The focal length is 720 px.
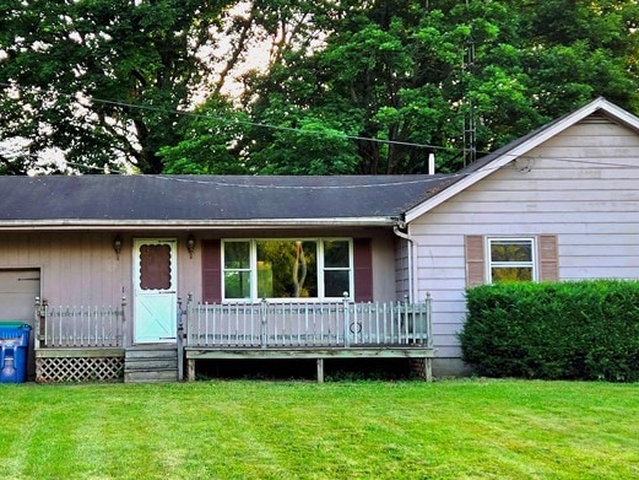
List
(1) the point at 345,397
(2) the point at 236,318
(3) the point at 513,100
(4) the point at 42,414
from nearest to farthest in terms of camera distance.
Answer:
(4) the point at 42,414
(1) the point at 345,397
(2) the point at 236,318
(3) the point at 513,100

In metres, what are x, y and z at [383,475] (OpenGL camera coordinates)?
(0.45, -1.73, -5.35)

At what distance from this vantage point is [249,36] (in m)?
24.5

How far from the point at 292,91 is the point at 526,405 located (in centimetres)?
1505

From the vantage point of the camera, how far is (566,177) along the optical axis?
1350 centimetres

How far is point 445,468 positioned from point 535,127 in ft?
56.6

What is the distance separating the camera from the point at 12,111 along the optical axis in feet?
71.9

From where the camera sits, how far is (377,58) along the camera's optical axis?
68.4 ft

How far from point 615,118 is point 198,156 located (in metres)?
11.4

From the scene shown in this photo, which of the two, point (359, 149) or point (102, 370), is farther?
point (359, 149)

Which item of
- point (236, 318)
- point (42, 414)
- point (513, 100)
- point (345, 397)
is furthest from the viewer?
point (513, 100)

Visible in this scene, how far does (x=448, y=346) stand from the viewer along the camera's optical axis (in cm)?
1309

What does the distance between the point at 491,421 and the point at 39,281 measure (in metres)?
8.72

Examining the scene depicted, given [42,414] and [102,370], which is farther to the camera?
[102,370]

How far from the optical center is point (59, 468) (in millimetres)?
5375

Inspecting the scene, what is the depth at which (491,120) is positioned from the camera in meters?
21.8

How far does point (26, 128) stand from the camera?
22.5 meters

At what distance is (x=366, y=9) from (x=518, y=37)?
180 inches

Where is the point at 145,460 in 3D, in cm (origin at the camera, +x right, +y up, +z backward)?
(-141, -178, -568)

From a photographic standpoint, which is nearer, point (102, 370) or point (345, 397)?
point (345, 397)

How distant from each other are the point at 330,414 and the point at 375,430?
1.10 metres

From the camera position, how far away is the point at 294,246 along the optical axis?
13.7m

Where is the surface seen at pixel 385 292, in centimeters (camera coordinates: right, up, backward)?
(122, -100, -1387)
